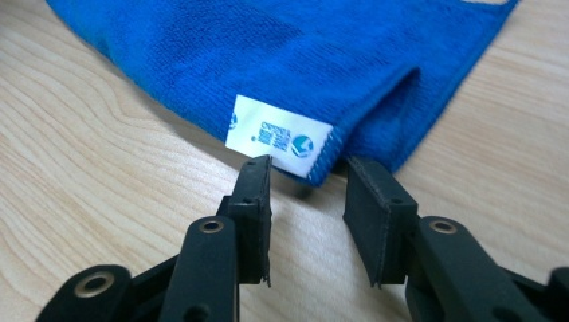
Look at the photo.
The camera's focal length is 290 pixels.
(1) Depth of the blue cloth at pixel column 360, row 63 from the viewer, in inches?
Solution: Close to 5.2 in.
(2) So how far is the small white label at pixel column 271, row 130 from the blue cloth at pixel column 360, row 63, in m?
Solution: I'd say 0.061 m.
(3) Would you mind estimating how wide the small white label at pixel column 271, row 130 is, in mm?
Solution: My estimate is 15 mm.
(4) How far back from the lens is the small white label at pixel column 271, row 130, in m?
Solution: Depth: 0.099 m.
